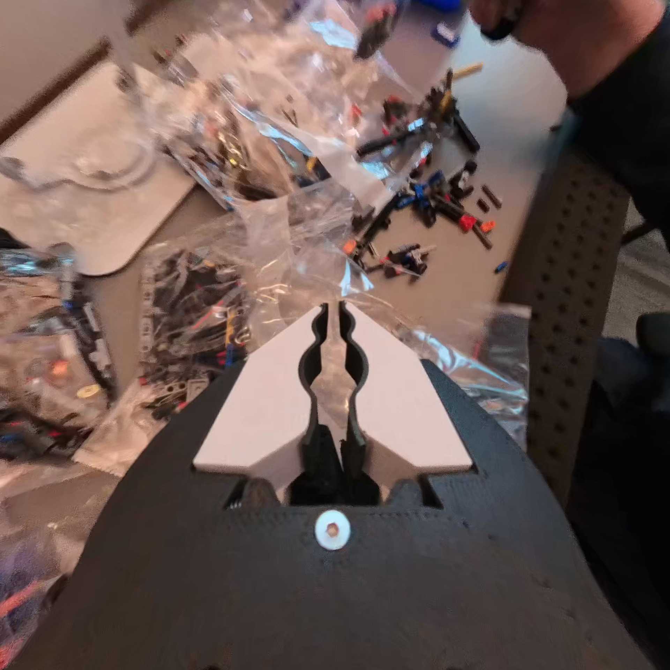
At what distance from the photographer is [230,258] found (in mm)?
242

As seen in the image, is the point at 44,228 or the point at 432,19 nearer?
the point at 44,228

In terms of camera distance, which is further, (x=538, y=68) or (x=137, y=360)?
(x=538, y=68)

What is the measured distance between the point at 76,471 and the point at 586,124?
0.578 meters

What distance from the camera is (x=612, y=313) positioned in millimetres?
1128

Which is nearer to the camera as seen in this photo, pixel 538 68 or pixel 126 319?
pixel 126 319

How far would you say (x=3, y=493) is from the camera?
18.2cm

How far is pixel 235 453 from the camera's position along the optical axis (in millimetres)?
66

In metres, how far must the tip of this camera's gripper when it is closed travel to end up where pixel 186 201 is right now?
0.226

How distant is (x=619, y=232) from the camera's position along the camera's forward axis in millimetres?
300

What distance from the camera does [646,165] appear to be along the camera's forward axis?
0.973ft

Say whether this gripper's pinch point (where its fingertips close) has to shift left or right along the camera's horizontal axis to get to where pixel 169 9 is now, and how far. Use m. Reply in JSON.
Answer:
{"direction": "left", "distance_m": 0.202}

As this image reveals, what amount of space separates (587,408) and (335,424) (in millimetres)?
340

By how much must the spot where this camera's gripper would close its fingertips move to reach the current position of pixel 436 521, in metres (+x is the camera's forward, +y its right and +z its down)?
(-0.102, 0.018, 0.049)

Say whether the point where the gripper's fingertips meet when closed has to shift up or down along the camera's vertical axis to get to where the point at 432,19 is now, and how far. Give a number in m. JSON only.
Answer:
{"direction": "up", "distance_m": 0.421}

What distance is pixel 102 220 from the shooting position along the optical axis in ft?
0.848

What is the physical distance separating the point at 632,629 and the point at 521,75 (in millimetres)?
644

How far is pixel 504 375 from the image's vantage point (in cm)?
24.4

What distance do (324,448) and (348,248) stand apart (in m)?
0.177

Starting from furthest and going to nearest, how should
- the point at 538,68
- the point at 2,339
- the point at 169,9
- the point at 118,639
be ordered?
the point at 538,68, the point at 169,9, the point at 2,339, the point at 118,639

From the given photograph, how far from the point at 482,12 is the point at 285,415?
40.6cm

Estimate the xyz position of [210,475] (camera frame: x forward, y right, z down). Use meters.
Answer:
(0.062, -0.027, 0.031)

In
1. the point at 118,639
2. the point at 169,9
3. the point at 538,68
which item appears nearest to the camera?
the point at 118,639

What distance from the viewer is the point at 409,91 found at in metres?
0.338

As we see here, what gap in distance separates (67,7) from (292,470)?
576mm

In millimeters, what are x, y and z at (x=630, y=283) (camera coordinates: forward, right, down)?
(1182, 1240, -218)

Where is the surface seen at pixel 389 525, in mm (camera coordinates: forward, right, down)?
(50, 10, 34)
